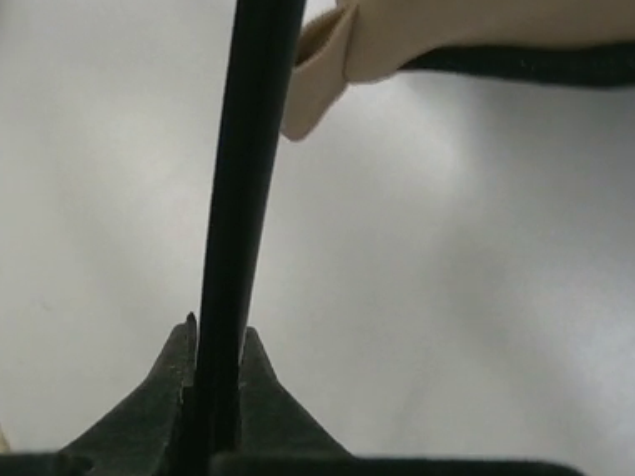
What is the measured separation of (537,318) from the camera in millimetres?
293

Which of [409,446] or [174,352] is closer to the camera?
[174,352]

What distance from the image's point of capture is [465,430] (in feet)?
0.975

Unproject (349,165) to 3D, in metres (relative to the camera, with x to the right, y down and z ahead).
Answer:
(0.014, -0.035, 0.321)

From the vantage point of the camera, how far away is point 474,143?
30.6cm

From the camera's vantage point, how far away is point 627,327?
0.283 meters

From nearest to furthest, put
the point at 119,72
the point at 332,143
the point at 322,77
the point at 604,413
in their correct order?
the point at 322,77
the point at 604,413
the point at 332,143
the point at 119,72

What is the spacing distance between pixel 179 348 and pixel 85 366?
25.5cm

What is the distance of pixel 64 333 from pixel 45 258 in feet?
0.149

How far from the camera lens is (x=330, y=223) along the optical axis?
0.322m

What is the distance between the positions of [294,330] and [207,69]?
0.145 metres

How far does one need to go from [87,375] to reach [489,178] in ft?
0.772

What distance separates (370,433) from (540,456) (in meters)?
0.074

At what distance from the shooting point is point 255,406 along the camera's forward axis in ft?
0.315

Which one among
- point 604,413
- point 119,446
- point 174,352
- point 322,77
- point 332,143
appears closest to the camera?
point 119,446

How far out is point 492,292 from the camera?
11.76 inches

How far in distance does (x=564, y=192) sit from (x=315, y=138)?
0.379 ft

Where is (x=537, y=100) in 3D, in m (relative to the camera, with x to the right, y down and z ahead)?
(0.096, -0.060, 0.300)

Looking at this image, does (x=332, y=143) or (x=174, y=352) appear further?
(x=332, y=143)

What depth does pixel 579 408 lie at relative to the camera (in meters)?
0.286

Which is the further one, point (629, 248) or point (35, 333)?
point (35, 333)

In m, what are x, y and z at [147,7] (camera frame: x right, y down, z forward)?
(-0.095, -0.129, 0.359)

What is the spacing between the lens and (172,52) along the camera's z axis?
353mm
